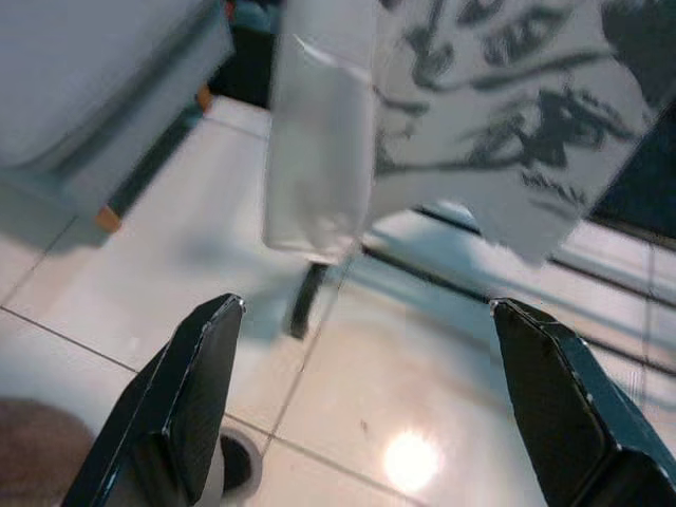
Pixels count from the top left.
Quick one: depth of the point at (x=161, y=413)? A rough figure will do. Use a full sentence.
The photo places the point at (x=161, y=413) at a depth of 0.07 meters.
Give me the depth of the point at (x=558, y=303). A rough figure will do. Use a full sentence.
The point at (x=558, y=303) is at a depth of 0.80 meters.
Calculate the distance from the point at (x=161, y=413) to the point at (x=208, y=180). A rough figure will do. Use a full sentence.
In the real scene, the point at (x=161, y=413) and the point at (x=208, y=180) are separated by 0.90 meters, point to point.
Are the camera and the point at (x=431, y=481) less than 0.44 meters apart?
No.
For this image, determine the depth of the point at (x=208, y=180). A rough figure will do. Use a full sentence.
The distance between the camera and the point at (x=208, y=180) comes out to 0.91 meters.
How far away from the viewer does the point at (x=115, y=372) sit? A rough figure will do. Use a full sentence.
The distance from the camera to the point at (x=115, y=372) is 0.74 meters.
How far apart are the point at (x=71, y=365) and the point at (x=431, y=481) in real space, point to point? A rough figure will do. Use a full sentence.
The distance from the point at (x=71, y=365) to the point at (x=431, y=481) is 0.63 meters.
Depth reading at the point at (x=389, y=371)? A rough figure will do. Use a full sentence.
The distance from the camera to the point at (x=389, y=371) is 0.74 meters.
